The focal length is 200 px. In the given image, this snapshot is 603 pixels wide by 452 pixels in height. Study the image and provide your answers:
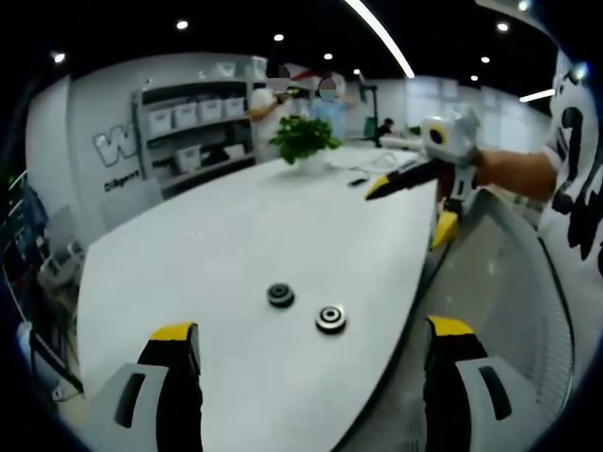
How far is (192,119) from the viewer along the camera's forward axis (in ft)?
5.590

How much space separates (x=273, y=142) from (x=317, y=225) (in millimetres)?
584

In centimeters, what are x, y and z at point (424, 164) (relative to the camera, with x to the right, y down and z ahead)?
(17.1, -9.9, 24.8)

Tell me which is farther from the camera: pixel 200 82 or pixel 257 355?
pixel 200 82

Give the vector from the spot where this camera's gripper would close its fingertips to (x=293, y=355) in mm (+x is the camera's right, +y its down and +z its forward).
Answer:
(-22, 102, 110)

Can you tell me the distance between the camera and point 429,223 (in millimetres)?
482

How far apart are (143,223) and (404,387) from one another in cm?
100.9

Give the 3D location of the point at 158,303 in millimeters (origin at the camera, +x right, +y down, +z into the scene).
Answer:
(-295, 142, 297)

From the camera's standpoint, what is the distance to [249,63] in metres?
1.956

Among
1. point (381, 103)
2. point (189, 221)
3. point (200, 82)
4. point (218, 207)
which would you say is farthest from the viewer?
point (381, 103)

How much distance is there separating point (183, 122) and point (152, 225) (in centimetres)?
167.2

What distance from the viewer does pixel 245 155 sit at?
8.195 ft

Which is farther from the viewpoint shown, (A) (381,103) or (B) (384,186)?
(A) (381,103)

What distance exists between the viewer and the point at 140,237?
553mm

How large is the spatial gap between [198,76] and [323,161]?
2044 millimetres

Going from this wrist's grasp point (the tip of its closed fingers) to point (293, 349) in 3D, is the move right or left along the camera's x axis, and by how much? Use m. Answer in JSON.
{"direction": "left", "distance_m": 0.023}

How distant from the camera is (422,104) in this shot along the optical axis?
3.662m

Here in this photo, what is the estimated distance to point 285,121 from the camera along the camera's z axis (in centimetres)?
86.9

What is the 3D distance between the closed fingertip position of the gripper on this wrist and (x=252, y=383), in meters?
0.163

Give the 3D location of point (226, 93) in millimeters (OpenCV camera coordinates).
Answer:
(-1182, -2005, 2232)

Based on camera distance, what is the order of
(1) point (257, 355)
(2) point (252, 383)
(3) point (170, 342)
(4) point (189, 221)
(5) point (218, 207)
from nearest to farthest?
(3) point (170, 342), (2) point (252, 383), (1) point (257, 355), (4) point (189, 221), (5) point (218, 207)

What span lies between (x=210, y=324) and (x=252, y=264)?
0.160m

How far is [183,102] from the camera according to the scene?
186.3 centimetres

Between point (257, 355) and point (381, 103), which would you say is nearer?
point (257, 355)

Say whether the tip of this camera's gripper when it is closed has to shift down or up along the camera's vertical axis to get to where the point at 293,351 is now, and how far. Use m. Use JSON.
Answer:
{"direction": "down", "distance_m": 0.099}

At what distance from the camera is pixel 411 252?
0.386 m

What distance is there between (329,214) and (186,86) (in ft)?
7.603
